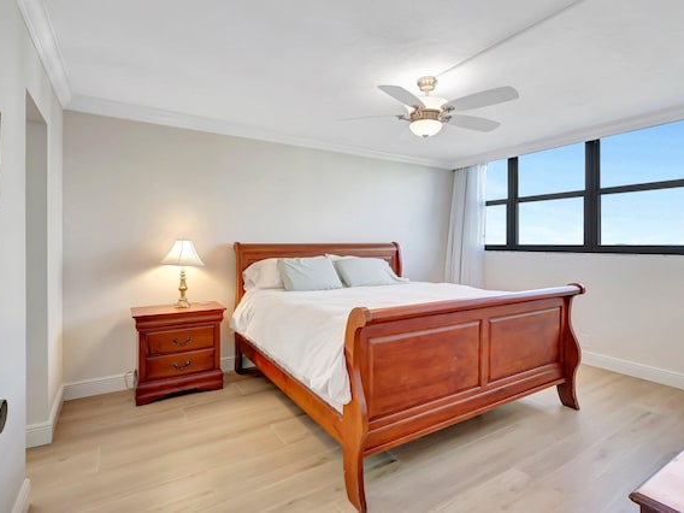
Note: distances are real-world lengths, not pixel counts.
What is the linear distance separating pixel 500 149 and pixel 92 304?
4.46m

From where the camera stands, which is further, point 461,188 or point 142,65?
point 461,188

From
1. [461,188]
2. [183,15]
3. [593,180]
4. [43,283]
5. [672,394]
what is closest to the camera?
[183,15]

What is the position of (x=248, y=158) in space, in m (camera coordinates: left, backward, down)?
(0.91, -3.68, -0.96)

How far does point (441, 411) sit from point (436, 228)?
336 cm

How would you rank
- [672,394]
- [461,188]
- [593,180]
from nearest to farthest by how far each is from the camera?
[672,394]
[593,180]
[461,188]

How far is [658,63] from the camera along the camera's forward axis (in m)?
2.30

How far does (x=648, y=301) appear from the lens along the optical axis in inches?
128

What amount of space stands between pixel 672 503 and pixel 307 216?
343 centimetres

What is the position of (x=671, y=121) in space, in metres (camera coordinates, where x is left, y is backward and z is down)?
(-2.79, -3.08, -1.15)

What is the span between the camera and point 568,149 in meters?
4.00

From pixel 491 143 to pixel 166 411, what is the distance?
13.4ft

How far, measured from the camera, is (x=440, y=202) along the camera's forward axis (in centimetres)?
511

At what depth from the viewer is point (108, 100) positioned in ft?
9.88

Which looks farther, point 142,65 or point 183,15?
point 142,65

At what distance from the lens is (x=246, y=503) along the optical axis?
1773 mm

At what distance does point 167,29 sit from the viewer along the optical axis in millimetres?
2045

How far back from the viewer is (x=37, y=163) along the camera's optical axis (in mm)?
2338

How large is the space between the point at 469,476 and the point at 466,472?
31 mm

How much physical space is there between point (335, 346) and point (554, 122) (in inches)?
120

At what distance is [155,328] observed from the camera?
2885 millimetres

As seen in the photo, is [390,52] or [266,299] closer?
[390,52]

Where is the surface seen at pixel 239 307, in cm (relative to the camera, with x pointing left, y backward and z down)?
(92, -336, 46)
